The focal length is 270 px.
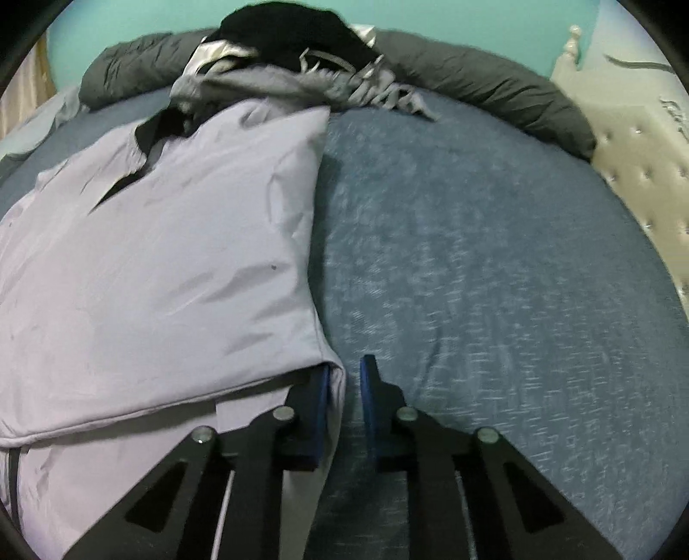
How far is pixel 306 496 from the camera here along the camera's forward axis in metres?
0.084

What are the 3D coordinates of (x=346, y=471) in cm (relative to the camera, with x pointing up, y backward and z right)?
(-8.3, -10.6, 0.2)

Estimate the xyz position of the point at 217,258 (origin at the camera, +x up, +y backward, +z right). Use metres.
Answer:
(0.020, -0.127, -0.066)

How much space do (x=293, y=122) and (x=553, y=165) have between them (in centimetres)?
55.3

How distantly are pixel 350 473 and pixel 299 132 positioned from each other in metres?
0.221

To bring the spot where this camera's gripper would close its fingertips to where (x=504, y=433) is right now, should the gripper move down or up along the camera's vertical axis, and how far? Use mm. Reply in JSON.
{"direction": "down", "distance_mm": 42}

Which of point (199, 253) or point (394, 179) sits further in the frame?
point (394, 179)

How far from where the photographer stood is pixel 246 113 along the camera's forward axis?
0.193 meters

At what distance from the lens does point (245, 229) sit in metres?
0.136

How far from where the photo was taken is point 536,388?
5.24 inches

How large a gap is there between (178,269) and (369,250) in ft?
0.403

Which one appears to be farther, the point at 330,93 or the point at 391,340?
the point at 330,93

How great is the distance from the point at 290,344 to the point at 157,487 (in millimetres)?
77

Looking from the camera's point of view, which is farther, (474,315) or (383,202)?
(383,202)

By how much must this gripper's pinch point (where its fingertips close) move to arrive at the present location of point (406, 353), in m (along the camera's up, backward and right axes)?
(0.005, -0.013, 0.034)

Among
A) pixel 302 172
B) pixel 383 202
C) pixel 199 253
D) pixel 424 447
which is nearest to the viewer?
pixel 424 447

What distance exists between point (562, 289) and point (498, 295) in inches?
3.58

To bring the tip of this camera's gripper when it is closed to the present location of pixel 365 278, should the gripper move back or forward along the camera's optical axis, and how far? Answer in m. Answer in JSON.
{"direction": "forward", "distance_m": 0.038}

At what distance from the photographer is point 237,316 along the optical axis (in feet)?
0.375

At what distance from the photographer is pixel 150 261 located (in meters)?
0.129

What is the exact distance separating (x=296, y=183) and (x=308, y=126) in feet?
0.216

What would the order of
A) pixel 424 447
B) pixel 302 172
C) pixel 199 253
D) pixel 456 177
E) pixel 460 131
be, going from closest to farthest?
pixel 424 447 < pixel 199 253 < pixel 302 172 < pixel 456 177 < pixel 460 131

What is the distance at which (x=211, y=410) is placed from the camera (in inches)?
4.13

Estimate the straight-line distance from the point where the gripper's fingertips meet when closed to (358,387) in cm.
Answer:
1.2

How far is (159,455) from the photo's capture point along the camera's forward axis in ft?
0.294

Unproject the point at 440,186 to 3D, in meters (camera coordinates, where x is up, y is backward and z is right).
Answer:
(0.114, -0.246, 0.101)

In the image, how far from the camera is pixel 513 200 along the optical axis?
0.261 metres
